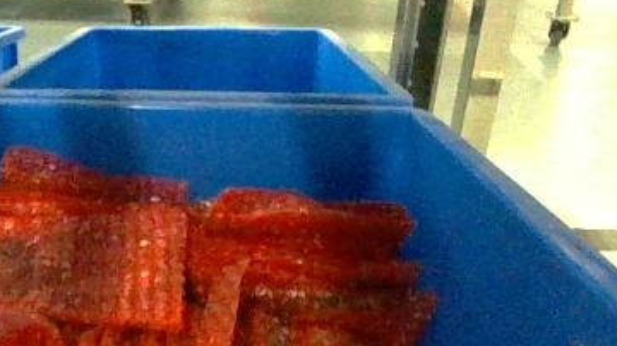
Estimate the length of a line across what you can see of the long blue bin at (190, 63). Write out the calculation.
Real size ≈ 35.2 cm
Edge pixels: (30, 60), (376, 67)
Size in the image = √((376 - 30)² + (67 - 60)²) = 346 px
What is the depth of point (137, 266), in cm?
40.6
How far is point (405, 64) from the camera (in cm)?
79.4
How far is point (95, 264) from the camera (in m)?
0.413
